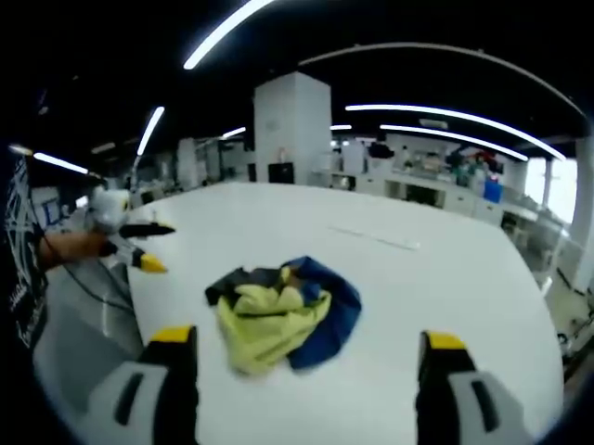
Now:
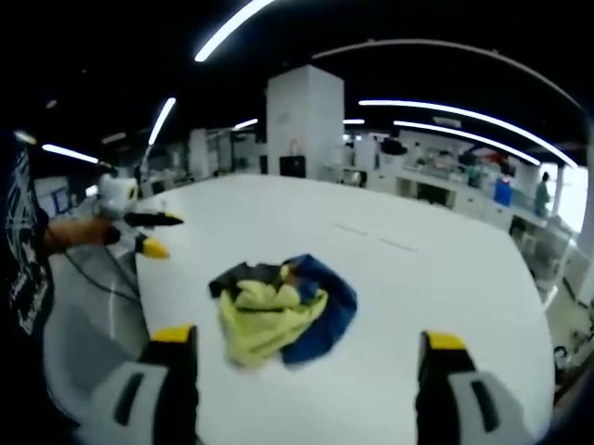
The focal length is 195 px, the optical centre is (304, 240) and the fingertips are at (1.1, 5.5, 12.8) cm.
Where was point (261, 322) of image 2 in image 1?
[264, 327]
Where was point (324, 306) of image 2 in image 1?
[328, 307]
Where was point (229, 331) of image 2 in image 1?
[230, 338]
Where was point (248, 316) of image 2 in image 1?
[249, 322]
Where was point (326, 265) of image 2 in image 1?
[326, 267]
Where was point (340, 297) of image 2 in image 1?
[343, 297]
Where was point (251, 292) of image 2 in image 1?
[251, 297]
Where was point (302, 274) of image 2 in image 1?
[303, 276]
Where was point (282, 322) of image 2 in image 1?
[286, 325]
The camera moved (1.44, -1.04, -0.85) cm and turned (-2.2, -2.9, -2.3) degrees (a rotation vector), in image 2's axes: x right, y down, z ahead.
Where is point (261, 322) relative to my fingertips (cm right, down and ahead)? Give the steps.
Match in image 1: (264, 327)
Lens distortion: small
With the camera's turn undone = (264, 327) rotated by (2.2, 2.9, 2.3) degrees = (272, 316)
Parallax in x = 272 − 261 = 11 px
Pixels from centre = 272 − 304 = -32 px
Depth = (focal length × move right − pixels from centre × move ahead) ÷ parallax = (195 × 1.44 − (-32) × (-0.85)) ÷ 11 = (280.8 − 27.2) ÷ 11 = 253.6 ÷ 11 = 23.1 cm
Right of the camera ≈ -5.6 cm
Down from the camera ≈ 10.5 cm
From the fingertips = (right, down, depth) − fingertips = (-5.6, 10.5, 23.1) − (1.1, 5.5, 12.8) = (-6.7, 5.0, 10.3) cm
Is that point where the fingertips would close? no
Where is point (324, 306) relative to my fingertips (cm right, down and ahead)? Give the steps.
Match in image 1: (328, 307)
Lens distortion: small
With the camera's turn undone = (328, 307) rotated by (2.2, 2.9, 2.3) degrees = (335, 300)
Parallax in x = 335 − 324 = 11 px
Pixels from centre = 335 − 304 = 31 px
Depth = (focal length × move right − pixels from centre × move ahead) ÷ parallax = (195 × 1.44 − 31 × (-0.85)) ÷ 11 = (280.8 − (-26.35)) ÷ 11 = 307.15 ÷ 11 = 27.9 cm
Right of the camera ≈ 3.0 cm
Down from the camera ≈ 9.9 cm
From the fingertips = (right, down, depth) − fingertips = (3.0, 9.9, 27.9) − (1.1, 5.5, 12.8) = (1.9, 4.4, 15.1) cm
Is that point where the fingertips would close? no
